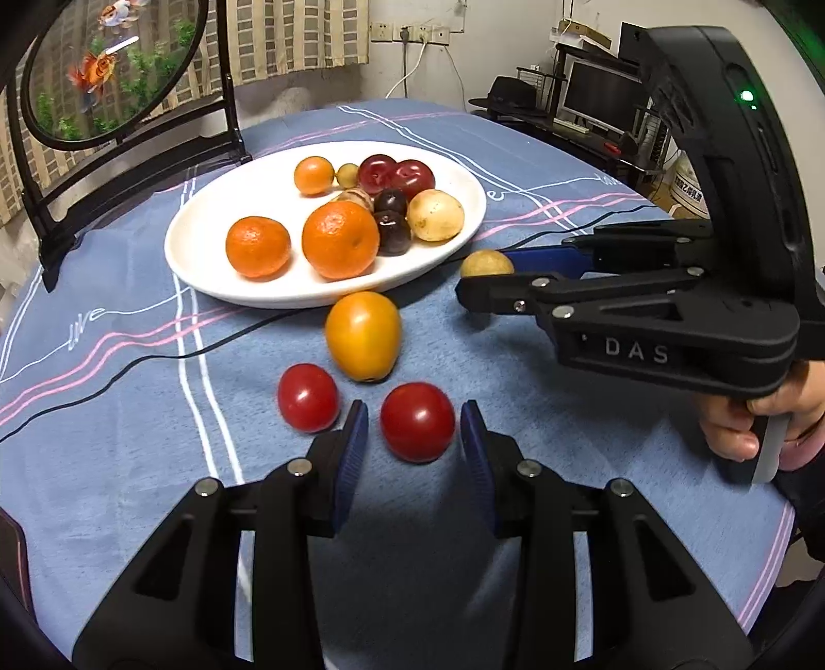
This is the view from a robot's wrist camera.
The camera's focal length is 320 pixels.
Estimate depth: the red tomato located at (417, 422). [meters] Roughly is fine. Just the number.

0.11

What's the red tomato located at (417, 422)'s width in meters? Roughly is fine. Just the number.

0.03

